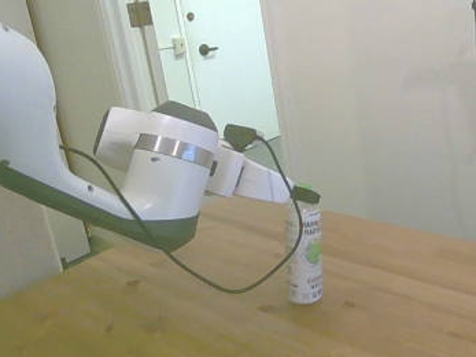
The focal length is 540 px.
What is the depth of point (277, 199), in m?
0.746
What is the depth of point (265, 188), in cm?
73.7
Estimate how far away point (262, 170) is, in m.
0.735
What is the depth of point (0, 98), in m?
0.471
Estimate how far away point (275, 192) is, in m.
0.744
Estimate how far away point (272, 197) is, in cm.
74.3
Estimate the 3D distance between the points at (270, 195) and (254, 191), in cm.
2.4
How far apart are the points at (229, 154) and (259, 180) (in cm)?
5.4
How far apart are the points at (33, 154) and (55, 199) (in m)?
0.055
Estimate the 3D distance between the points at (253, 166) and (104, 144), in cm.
19.1
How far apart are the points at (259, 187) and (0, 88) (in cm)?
35.1
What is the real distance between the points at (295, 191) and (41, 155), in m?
0.409
